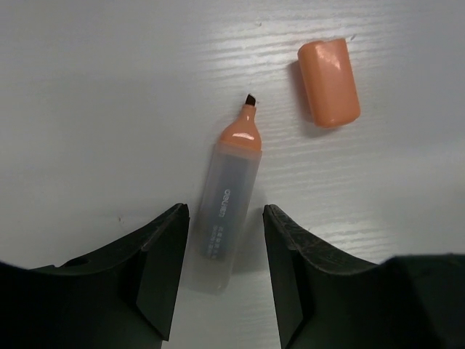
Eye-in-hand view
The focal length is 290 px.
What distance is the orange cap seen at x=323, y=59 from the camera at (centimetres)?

Approximately 13.2 cm.

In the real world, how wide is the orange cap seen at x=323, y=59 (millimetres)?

Approximately 23 mm.

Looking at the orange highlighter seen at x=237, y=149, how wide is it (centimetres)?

Approximately 2.4 cm.

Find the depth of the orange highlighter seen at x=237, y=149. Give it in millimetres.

Approximately 141 mm.

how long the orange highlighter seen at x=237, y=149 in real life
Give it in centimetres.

Approximately 9.7 cm.

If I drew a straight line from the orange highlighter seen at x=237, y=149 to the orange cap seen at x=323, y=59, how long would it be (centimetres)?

Approximately 5.8 cm.

